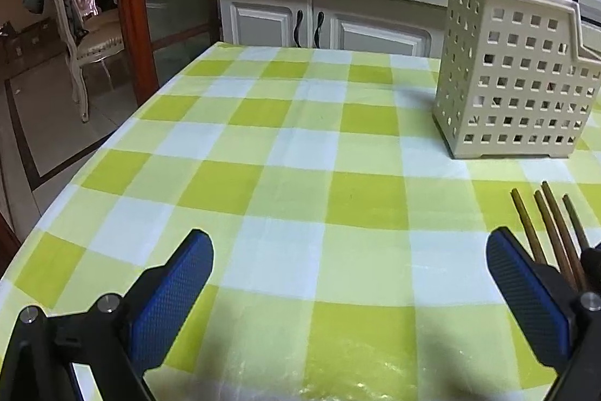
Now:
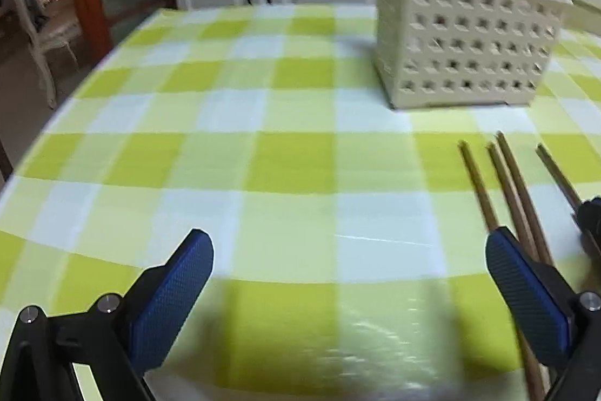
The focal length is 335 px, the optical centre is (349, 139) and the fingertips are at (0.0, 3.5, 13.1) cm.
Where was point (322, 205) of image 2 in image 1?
[395, 241]
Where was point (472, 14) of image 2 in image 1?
[527, 76]
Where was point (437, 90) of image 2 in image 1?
[492, 142]
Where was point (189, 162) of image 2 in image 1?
[266, 193]
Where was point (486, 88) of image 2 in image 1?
[533, 142]
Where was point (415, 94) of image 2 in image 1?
[473, 145]
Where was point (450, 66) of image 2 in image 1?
[505, 121]
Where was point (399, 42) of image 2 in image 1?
[465, 99]
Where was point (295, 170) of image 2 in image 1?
[369, 207]
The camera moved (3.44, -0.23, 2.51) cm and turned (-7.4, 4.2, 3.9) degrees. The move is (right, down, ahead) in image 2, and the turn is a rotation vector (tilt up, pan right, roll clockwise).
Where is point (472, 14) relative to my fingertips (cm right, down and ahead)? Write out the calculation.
Match in image 1: (527, 76)
Lens distortion: too large to triangulate
Depth by eye ~ 21.4 cm
Right of the camera ~ 8.7 cm
Down from the camera ~ -8.8 cm
From the fingertips = (right, down, depth) - fingertips = (8.7, -8.8, 21.4) - (0.0, 3.5, 13.1) = (8.7, -12.3, 8.3) cm
Between the fingers? no
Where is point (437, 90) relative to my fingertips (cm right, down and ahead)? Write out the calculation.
Match in image 1: (492, 142)
Lens distortion: too large to triangulate
Depth by eye ~ 25.7 cm
Right of the camera ~ 7.0 cm
Down from the camera ~ -3.9 cm
From the fingertips = (right, down, depth) - fingertips = (7.0, -3.9, 25.7) - (0.0, 3.5, 13.1) = (7.0, -7.4, 12.6) cm
Between the fingers? no
